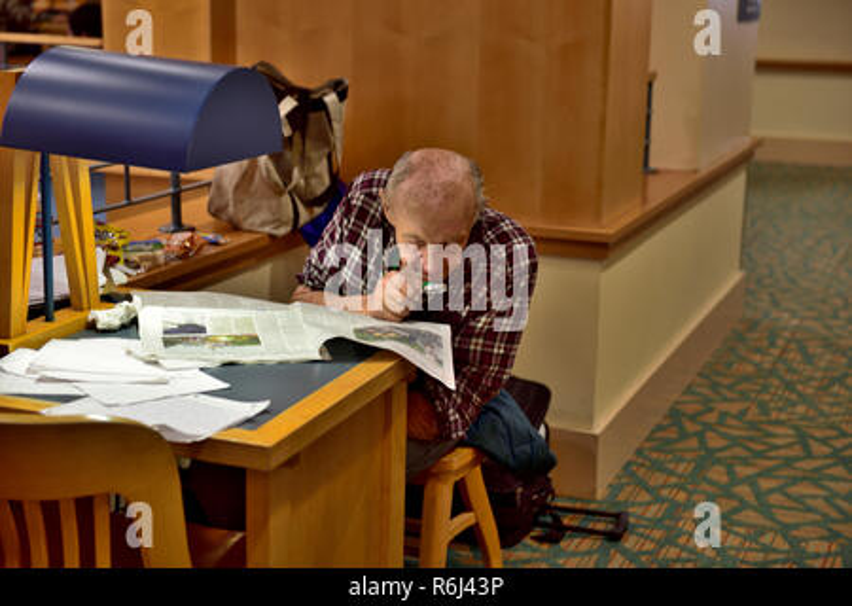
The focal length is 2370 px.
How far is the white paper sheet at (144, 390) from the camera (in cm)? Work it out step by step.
Edges: (86, 396), (221, 380)
Real span ≈ 26.4 cm
Span in the image = sqrt((221 - 86)^2 + (396 - 380)^2) = 136 px
Distance = focal length * real span / span in the image = 2370 * 26.4 / 136 = 460.1 cm
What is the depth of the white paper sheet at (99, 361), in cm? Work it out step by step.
Edges: (29, 369), (170, 372)
Real span ≈ 28.0 cm
Span in the image = sqrt((170 - 29)^2 + (372 - 369)^2) = 141 px
Distance = focal length * real span / span in the image = 2370 * 28.0 / 141 = 470.6 cm
